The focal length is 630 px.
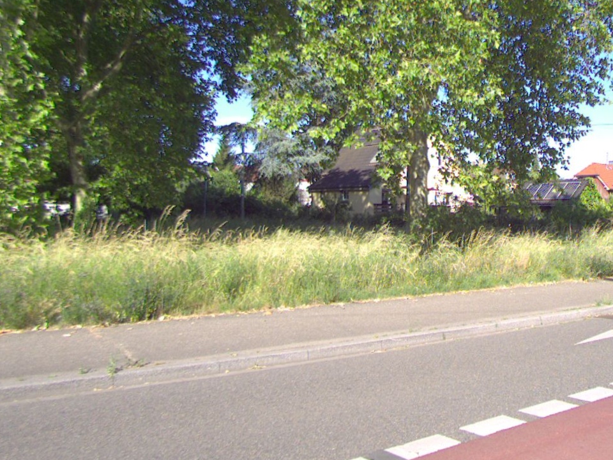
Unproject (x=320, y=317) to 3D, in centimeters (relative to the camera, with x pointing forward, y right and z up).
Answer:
(884, 21, -115)

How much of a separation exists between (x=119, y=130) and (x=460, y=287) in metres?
13.9

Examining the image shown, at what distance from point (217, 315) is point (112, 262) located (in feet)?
5.00

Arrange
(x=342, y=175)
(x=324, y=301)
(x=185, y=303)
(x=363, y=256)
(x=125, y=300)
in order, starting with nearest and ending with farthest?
(x=125, y=300) < (x=185, y=303) < (x=324, y=301) < (x=363, y=256) < (x=342, y=175)

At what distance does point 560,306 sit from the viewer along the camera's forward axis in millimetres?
9763

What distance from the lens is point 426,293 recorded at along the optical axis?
35.7ft

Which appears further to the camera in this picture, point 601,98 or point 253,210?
point 253,210

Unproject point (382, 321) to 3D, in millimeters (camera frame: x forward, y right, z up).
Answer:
(8597, 1044, -1189)

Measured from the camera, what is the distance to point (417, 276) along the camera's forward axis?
36.9 feet

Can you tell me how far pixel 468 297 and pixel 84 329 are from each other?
584 centimetres

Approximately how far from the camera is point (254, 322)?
8526 millimetres

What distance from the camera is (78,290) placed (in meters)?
8.89

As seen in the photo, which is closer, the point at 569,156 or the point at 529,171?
the point at 569,156

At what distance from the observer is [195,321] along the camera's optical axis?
8.56 meters

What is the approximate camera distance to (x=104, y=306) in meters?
8.82

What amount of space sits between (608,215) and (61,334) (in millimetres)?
30166

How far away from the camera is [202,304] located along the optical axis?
9.28 meters

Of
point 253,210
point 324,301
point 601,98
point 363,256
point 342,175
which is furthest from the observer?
point 253,210

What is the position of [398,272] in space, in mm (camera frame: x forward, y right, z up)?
(11209, 1658, -732)

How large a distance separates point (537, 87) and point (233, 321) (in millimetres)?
12214

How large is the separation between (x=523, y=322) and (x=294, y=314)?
10.8 feet

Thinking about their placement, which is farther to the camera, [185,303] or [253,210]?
[253,210]

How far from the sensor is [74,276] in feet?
28.8
